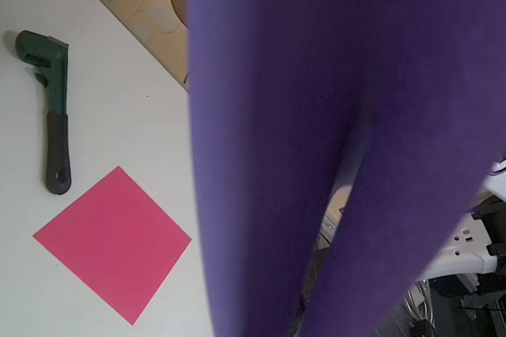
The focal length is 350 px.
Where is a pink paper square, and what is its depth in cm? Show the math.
Pixel: (113, 244)
Endpoints: (75, 201), (163, 280)
Span in the image = √((163 − 75)² + (280 − 201)²) = 118 px
True span ≈ 14.5 cm
Depth = focal length × true span / span in the image = 350 × 14.5 / 118 = 43.0 cm
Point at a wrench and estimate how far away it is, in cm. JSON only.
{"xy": [54, 110], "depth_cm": 45.5}
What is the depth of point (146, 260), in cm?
46.2
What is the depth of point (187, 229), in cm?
53.5
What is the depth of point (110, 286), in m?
0.414
